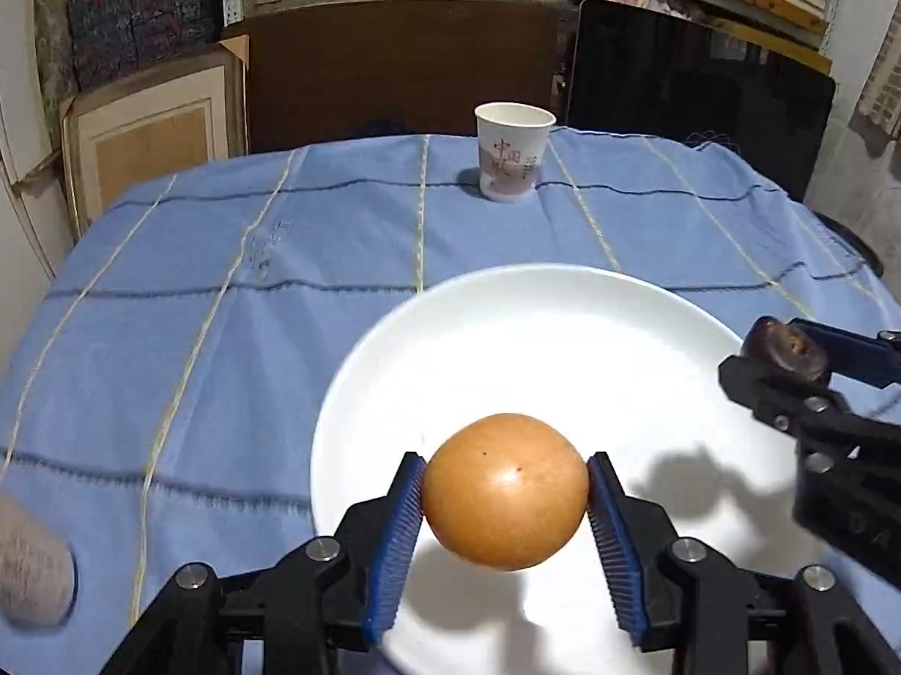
Discarding the one that sits higher in the picture, which of the paper cup or the pale orange round fruit at (505, 490) is kept? the pale orange round fruit
Would a stick that only spans the distance from the camera to the pale orange round fruit at (505, 490) be long enough to touch the paper cup from the camera? no
A speaker who always confuses left and right asks for 'the right one' of the paper cup and the dark fruit at (784, 348) in this picture. Which do they actually want, the paper cup or the dark fruit at (784, 348)? the paper cup
With y measured upward from the image's bottom edge, which of the pale orange round fruit at (505, 490) or the paper cup comes first when sorting by y descending? the paper cup
If the arms must not cross, with one working from the image's left and the other from its right, which object goes to the right arm, the paper cup or the dark fruit at (784, 348)? the dark fruit
When rendering a z-buffer whose values increase with distance from the camera, which has the smaller value, the pale orange round fruit at (505, 490) or the paper cup? the pale orange round fruit
